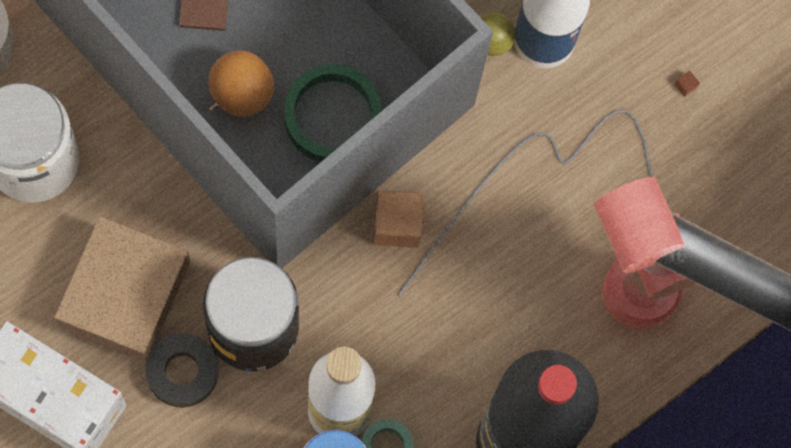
front-most of the spot at pixel [371, 339], the bottle at [540, 404] ... the bottle at [540, 404]
measured distance the box at [122, 288] to the spot at pixel [606, 214] ... 0.52 meters
camera-to-spot at pixel [59, 201] distance ... 2.18 meters
depth to the box at [122, 288] ... 2.12 meters
camera depth of the spot at pixel [346, 191] ... 2.11 meters
